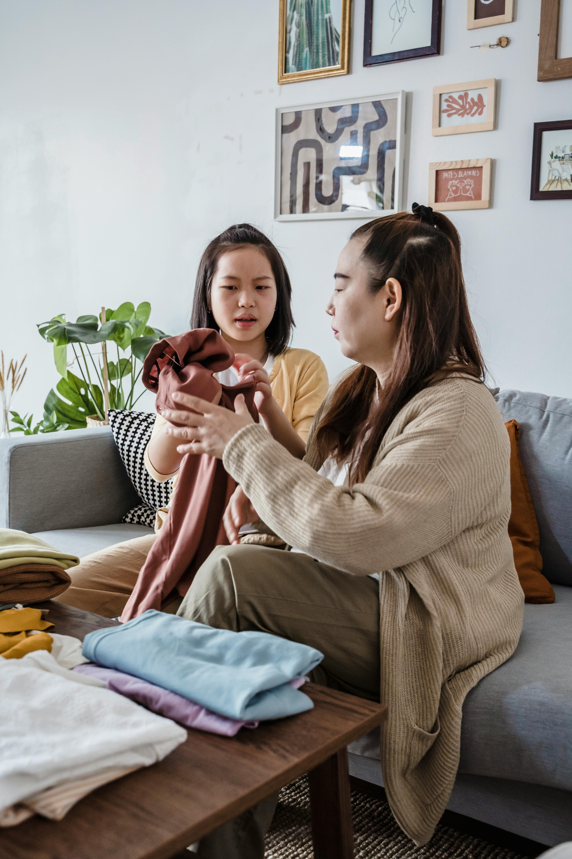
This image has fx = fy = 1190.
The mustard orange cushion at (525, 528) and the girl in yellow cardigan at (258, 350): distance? 2.4 ft
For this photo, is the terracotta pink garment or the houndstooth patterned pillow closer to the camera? The terracotta pink garment
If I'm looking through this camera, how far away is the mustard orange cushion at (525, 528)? 8.3 ft
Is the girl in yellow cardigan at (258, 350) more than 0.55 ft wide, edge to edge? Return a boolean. True
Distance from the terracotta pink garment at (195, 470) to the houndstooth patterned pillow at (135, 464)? 2.9 ft
